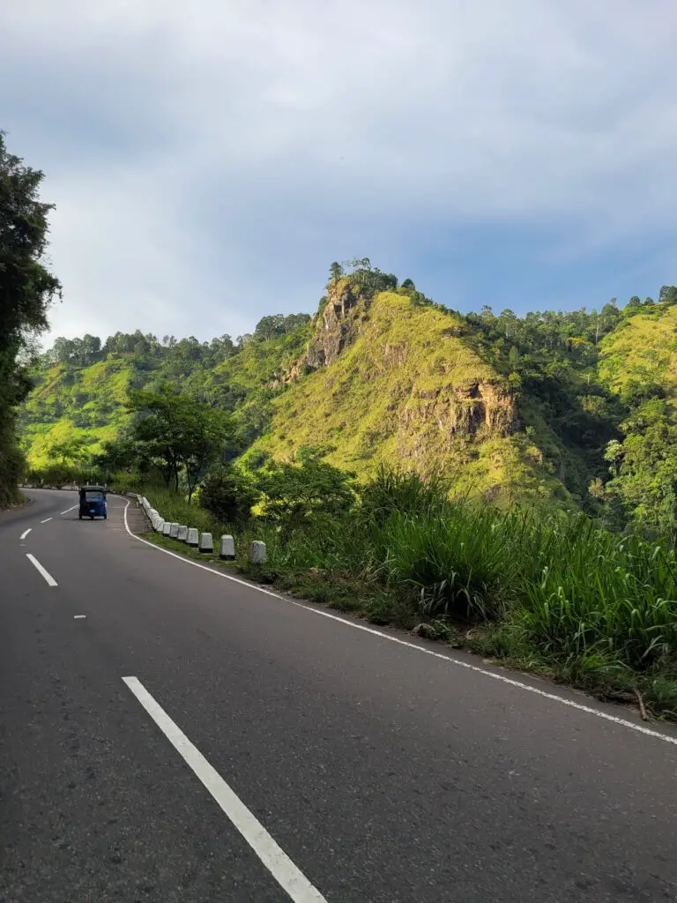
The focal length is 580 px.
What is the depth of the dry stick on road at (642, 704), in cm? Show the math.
Opposite edges: (636, 688), (647, 721)
Real span ≈ 29.5 cm
Span in the image = sqrt((647 - 636)^2 + (721 - 688)^2) = 35 px
Depth = focal length * real span / span in the image = 580 * 29.5 / 35 = 488.9 cm
